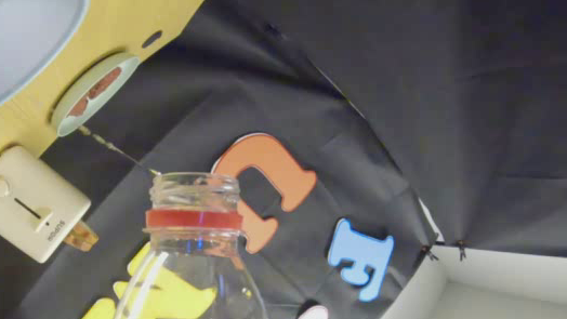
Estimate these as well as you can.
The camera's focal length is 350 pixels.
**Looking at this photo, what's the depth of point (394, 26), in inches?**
32.4 in

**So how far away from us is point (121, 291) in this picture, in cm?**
75.4 cm

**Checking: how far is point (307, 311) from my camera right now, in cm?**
114.6 cm

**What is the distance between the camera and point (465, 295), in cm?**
182.0 cm

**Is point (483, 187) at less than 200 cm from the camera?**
Yes

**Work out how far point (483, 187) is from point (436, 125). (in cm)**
33.2 cm

